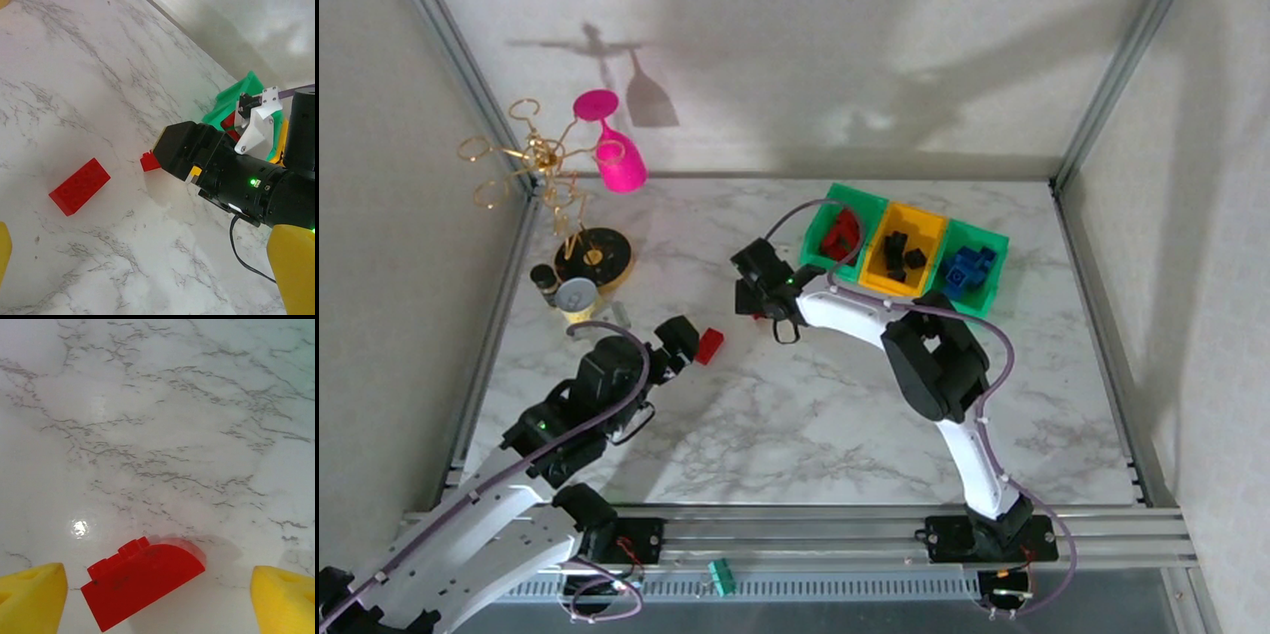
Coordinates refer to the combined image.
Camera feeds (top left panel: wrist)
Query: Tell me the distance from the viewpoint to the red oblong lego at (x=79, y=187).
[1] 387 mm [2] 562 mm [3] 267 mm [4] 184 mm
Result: [3] 267 mm
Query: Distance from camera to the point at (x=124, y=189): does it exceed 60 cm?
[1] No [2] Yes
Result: [1] No
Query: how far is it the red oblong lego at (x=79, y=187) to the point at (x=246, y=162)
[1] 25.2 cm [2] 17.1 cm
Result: [2] 17.1 cm
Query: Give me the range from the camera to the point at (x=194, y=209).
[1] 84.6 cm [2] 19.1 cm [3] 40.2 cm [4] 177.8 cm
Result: [3] 40.2 cm
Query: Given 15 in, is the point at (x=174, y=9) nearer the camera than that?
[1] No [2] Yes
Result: [1] No
